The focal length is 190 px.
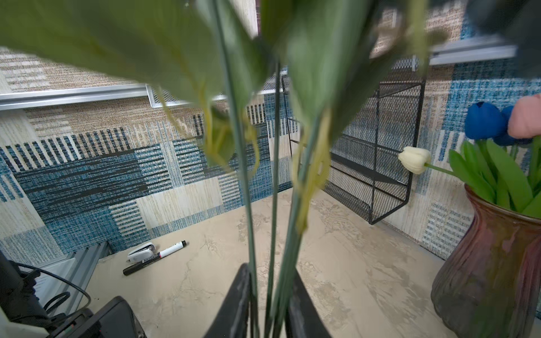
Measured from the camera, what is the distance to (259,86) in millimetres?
85

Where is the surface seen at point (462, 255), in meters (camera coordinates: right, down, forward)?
(0.286, 0.122, 0.278)

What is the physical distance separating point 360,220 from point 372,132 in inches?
9.16

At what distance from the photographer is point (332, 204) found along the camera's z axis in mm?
622

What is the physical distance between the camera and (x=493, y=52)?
0.868ft

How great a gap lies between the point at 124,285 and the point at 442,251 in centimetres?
72.9

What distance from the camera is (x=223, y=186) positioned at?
27.61 inches

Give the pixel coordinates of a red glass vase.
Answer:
(492,263)

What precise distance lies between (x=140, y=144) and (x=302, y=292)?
0.623m

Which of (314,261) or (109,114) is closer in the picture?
(314,261)

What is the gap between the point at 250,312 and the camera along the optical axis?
0.260 ft

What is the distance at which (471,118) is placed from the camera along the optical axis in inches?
9.30

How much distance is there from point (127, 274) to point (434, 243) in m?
0.733

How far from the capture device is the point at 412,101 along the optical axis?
39.2cm

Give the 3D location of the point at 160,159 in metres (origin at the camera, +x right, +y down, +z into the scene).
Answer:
(-0.330, -0.022, 0.585)

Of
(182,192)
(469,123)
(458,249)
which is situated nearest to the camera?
(469,123)

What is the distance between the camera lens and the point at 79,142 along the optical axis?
492mm

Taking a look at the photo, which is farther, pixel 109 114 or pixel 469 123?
pixel 109 114
